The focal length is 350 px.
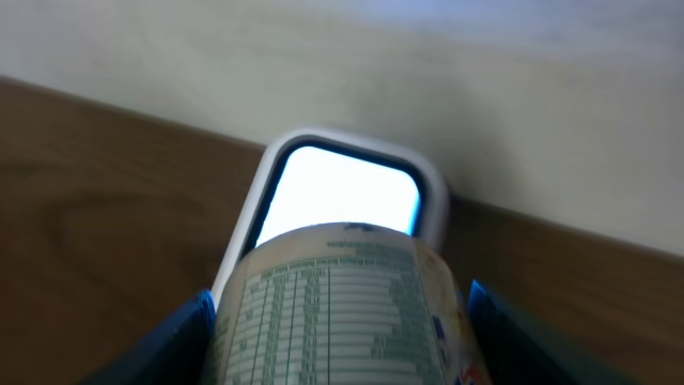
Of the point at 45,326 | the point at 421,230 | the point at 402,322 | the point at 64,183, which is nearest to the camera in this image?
the point at 402,322

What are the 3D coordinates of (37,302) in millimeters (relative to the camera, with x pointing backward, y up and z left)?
(-205, -66, 179)

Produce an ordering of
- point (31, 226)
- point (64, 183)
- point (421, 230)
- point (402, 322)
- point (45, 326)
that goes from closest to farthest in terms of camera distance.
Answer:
point (402, 322) → point (421, 230) → point (45, 326) → point (31, 226) → point (64, 183)

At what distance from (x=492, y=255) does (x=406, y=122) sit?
0.352ft

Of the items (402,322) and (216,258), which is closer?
(402,322)

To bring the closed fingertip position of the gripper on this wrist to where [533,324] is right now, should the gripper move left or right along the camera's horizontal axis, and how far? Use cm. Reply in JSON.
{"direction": "right", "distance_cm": 3.9}

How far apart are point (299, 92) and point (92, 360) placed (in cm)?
19.1

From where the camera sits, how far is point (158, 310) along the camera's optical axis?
0.204 metres

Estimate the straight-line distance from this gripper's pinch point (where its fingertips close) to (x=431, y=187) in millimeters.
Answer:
76

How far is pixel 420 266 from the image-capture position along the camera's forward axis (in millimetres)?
78

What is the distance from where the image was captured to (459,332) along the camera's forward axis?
0.072 metres

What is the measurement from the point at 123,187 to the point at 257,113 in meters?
0.113

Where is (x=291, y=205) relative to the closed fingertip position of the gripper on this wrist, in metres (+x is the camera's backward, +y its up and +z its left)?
(-0.053, 0.029, 0.020)

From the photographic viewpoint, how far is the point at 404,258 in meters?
0.078

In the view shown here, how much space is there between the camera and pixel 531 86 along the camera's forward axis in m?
0.165

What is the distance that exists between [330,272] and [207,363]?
0.098 ft

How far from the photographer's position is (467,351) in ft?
0.231

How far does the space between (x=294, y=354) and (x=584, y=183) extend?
21.6cm

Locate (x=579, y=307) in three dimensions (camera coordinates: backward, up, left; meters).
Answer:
(-0.214, -0.072, -0.150)

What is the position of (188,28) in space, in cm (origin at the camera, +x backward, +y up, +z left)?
(-19.9, 9.4, 8.7)

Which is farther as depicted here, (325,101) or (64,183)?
(64,183)

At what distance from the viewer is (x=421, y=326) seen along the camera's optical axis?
0.067 m

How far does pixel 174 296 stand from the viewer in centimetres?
20.9

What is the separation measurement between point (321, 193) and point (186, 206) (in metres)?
0.138

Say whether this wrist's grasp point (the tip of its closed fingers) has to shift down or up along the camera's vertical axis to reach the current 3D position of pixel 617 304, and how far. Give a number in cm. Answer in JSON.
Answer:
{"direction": "down", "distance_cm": 3.6}

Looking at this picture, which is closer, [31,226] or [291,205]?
[291,205]

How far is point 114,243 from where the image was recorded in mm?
227
